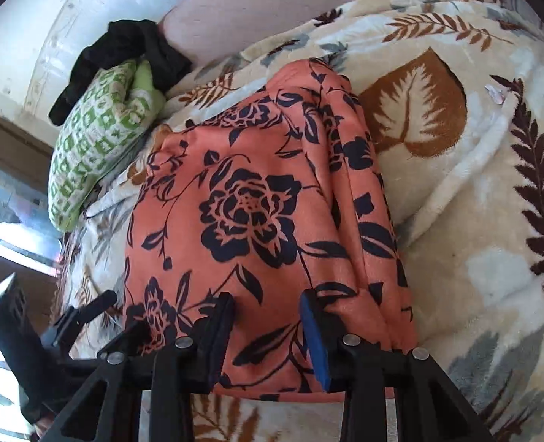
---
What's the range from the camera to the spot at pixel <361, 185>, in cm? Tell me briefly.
Depth: 12.0 centimetres.
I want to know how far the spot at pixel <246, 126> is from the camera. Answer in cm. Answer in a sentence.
The depth is 19.9 centimetres.
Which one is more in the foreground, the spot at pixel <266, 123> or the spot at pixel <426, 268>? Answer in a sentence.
The spot at pixel <426, 268> is closest.
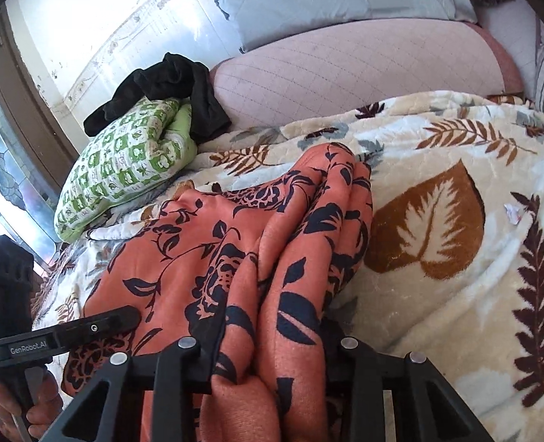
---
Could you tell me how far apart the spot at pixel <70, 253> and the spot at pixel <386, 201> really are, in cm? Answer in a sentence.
I get 77.5 centimetres.
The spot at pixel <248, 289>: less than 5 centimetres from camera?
no
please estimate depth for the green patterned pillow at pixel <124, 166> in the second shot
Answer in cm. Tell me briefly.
About 39.7 centimetres.
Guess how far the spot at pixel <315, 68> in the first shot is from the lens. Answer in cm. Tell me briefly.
Close to 17.5 centimetres.
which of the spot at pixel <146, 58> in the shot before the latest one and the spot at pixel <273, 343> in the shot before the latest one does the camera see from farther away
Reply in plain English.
the spot at pixel <146, 58> in the shot before the latest one
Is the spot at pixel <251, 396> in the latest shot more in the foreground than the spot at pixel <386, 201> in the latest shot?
yes
